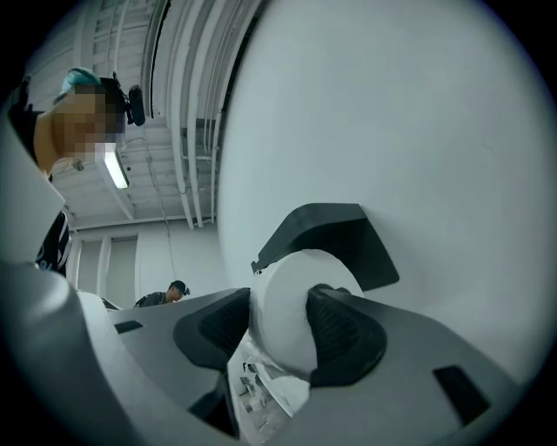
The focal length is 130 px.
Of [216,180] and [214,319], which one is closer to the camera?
[214,319]

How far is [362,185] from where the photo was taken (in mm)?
133

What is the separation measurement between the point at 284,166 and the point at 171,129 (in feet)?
4.419

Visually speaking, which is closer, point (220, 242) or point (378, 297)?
point (378, 297)

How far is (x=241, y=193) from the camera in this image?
0.584 metres

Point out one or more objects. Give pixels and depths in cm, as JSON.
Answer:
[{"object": "full white toilet paper roll", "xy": [284, 305], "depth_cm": 8.2}]

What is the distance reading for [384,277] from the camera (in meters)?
0.114

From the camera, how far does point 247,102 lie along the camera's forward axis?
47.1cm

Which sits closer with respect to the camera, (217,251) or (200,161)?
(200,161)

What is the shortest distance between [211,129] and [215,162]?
36.5 centimetres

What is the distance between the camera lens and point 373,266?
0.125 m

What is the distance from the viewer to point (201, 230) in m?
2.099

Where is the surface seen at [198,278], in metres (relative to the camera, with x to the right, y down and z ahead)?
(-1.178, 0.830, 1.663)

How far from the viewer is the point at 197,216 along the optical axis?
187.8 centimetres

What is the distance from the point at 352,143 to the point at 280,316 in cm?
19.1

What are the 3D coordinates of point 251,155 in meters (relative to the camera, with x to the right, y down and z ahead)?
(-0.098, -0.237, 0.437)

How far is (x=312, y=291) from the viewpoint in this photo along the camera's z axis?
0.090 m

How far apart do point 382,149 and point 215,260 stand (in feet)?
7.273
